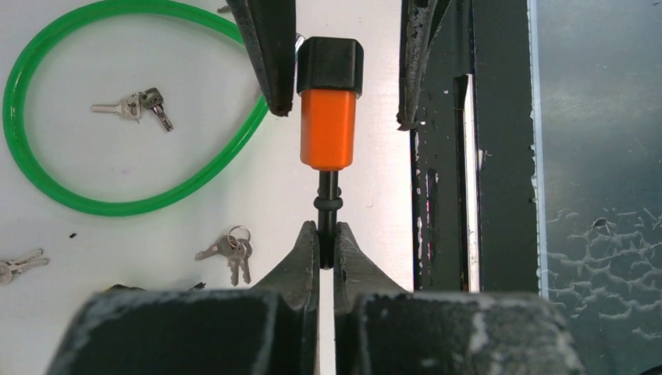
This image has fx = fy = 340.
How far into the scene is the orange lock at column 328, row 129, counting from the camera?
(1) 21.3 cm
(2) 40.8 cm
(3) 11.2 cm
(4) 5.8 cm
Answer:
3
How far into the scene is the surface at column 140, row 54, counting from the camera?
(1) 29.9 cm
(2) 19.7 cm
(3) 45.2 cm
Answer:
1
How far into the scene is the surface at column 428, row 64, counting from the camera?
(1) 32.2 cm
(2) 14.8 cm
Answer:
1
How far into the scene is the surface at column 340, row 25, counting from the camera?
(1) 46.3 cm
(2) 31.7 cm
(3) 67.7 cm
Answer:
2
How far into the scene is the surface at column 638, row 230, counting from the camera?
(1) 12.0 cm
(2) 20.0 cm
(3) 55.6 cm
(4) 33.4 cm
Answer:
4
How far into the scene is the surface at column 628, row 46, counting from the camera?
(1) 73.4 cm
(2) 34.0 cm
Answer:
2
